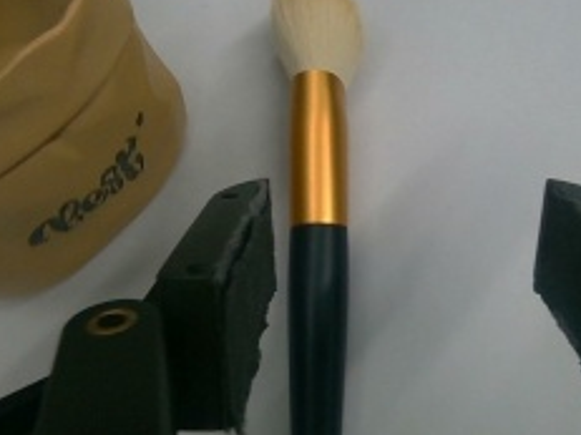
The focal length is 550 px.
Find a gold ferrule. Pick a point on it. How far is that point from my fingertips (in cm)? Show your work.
Where the fingertips would meet: pixel (406, 222), depth ≈ 11.4 cm
Gold ferrule: pixel (320, 129), depth ≈ 16.2 cm
Forward = object depth - fingertip depth = 16.2 - 11.4 = 4.8 cm
Right of the fingertips ≈ -2.1 cm
Down from the fingertips ≈ -2.4 cm
Straight-line distance = sqrt(forward^2 + right^2 + down^2) = sqrt(4.8^2 + (-2.1)^2 + (-2.4)^2) = 5.8 cm
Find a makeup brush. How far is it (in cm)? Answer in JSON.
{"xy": [313, 8], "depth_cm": 17.3}
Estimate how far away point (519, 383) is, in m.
0.16
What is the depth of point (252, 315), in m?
0.09
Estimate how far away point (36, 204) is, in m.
0.12
